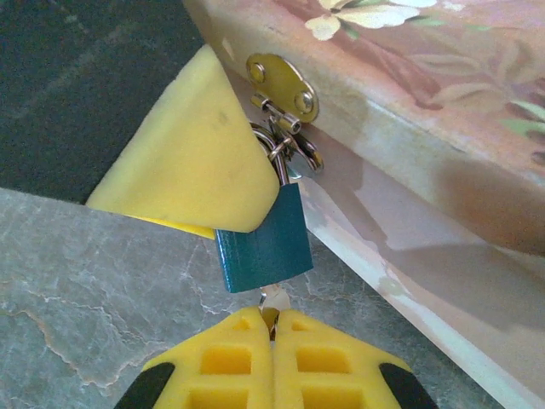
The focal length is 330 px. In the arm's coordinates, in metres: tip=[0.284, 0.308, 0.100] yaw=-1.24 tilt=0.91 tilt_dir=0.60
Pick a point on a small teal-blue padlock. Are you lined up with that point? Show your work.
Small teal-blue padlock: at (264, 245)
Spot straight below the gripper: (331, 334)
Gap right in the picture ≈ 0.001 m
Gap up in the picture ≈ 0.020 m
Picture right, in the arm's axes = (cos(yaw), sin(yaw)) = (cos(-1.24), sin(-1.24)) = (0.325, -0.946)
Picture up, in the arm's axes = (-sin(yaw), cos(yaw)) = (0.946, 0.325)
Move = gap right * picture right + gap up * picture up = 0.001 * (0.325, -0.946) + 0.020 * (0.946, 0.325) = (0.019, 0.006) m
Target = tip + move = (0.284, 0.308) + (0.019, 0.006) = (0.303, 0.314) m
Length of the move = sqrt(0.019^2 + 0.006^2) = 0.01992 m
Lined up (within 0.02 m)? 0.01992 < 0.02, so yes
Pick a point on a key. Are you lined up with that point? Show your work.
Key: at (274, 301)
Spot straight below the gripper: (331, 334)
Gap right in the picture ≈ 0.000 m
Gap up in the picture ≈ 0.007 m
Picture right, in the arm's axes = (cos(yaw), sin(yaw)) = (cos(-1.24), sin(-1.24)) = (0.325, -0.946)
Picture up, in the arm's axes = (-sin(yaw), cos(yaw)) = (0.946, 0.325)
Move = gap right * picture right + gap up * picture up = 0.000 * (0.325, -0.946) + 0.007 * (0.946, 0.325) = (0.007, 0.002) m
Target = tip + move = (0.284, 0.308) + (0.007, 0.002) = (0.291, 0.310) m
Length of the move = sqrt(0.007^2 + 0.002^2) = 0.007 m
Lined up (within 0.02 m)? 0.007 < 0.02, so yes
